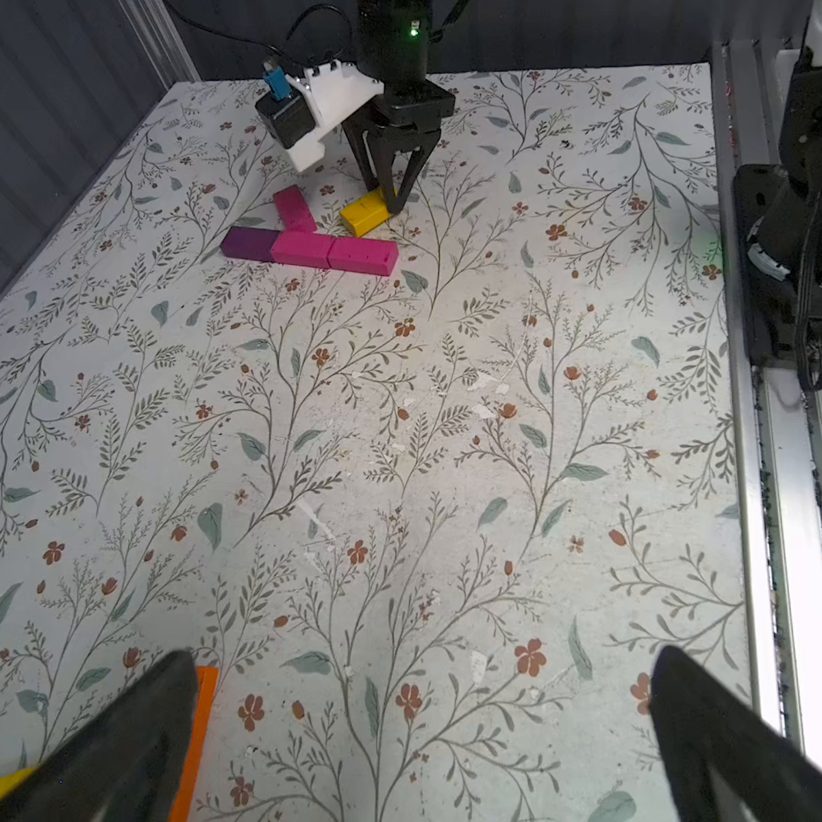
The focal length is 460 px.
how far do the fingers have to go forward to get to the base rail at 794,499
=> 16.9 centimetres.
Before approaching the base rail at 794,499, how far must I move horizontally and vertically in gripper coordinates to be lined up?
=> 23.2 centimetres to the right, then 8.8 centimetres down.
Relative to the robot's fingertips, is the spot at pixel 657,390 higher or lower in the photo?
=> Higher.
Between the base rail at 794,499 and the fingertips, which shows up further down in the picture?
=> The fingertips.
